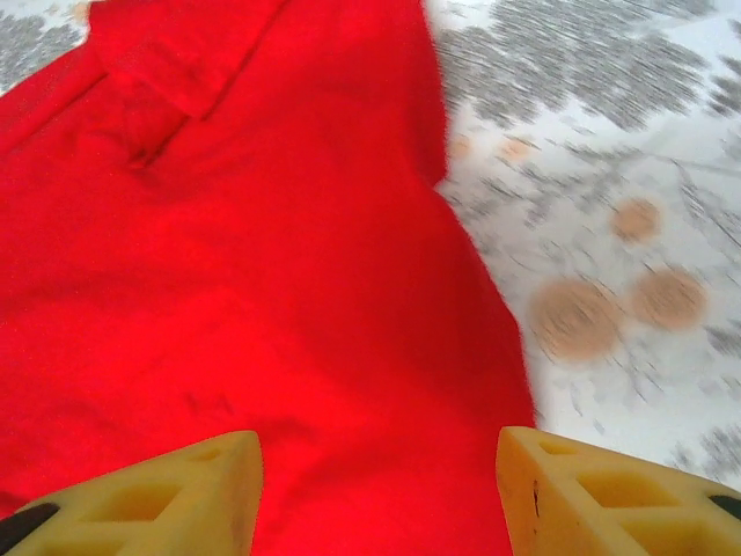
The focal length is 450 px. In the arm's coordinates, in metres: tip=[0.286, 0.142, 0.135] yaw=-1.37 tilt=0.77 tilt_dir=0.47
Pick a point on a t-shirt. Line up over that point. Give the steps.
T-shirt: at (235, 254)
Going straight down, the gripper lands at: (440, 432)
Gap right in the image ≈ -0.104 m
Gap up in the image ≈ 0.091 m
Image right, in the arm's axes = (cos(yaw), sin(yaw)) = (cos(-1.37), sin(-1.37)) = (0.199, -0.980)
Image up, in the arm's axes = (-sin(yaw), cos(yaw)) = (0.980, 0.199)
Move = gap right · image right + gap up · image up = -0.104 · (0.199, -0.980) + 0.091 · (0.980, 0.199) = (0.068, 0.120) m
New position = tip + move = (0.286, 0.142) + (0.068, 0.120) = (0.354, 0.262) m
Distance to move = √(0.068² + 0.120²) = 0.138 m
Lined up before the move (within 0.02 m)? 0.138 ≥ 0.02, so no
